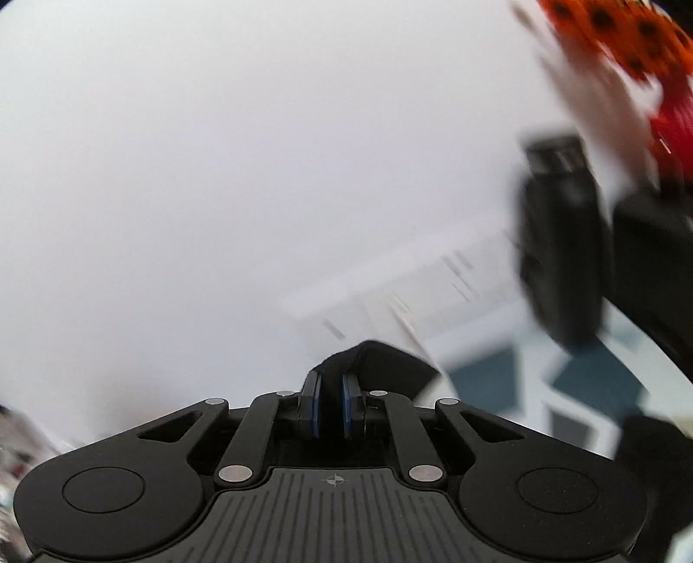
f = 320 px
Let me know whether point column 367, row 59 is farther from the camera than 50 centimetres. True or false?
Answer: False.
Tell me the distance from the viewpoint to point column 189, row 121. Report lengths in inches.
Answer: 11.6 inches.
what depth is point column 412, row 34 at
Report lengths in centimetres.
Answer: 26.0 centimetres.
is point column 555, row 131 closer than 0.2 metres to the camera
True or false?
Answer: False.
